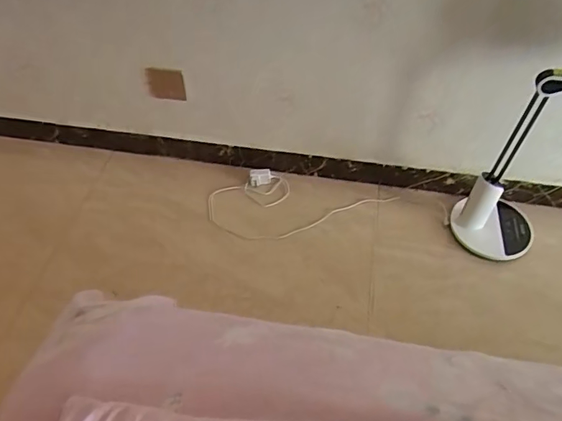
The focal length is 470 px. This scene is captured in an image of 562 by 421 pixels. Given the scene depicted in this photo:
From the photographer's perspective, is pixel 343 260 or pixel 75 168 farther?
pixel 75 168

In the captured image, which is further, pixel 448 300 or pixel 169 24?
pixel 448 300

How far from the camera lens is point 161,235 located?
1.177 m

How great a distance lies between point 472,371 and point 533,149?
0.741 meters

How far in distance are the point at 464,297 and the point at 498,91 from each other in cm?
47.4

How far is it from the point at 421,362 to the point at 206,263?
0.695 m

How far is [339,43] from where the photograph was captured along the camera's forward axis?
1025 mm

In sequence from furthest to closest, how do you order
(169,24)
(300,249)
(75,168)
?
(75,168)
(300,249)
(169,24)

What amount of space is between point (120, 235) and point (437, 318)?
785 millimetres

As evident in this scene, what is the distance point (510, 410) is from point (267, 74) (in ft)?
2.749

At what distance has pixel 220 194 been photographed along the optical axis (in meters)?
1.266

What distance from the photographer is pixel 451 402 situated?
1.584ft

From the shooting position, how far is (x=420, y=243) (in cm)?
116.2

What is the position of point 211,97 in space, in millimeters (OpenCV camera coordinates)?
(-174, -283, 1177)

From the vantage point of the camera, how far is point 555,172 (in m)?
1.137

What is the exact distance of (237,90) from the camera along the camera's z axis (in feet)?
3.756

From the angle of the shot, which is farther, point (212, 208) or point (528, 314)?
point (212, 208)

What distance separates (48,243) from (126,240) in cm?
19.3

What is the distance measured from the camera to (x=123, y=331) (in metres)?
0.545

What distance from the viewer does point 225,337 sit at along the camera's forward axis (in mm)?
545

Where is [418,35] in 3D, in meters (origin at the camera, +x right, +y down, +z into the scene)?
(0.301, -0.384, 1.031)

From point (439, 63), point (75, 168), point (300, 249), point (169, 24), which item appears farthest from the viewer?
point (75, 168)

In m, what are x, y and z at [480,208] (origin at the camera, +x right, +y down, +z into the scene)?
(0.474, -0.004, 1.115)
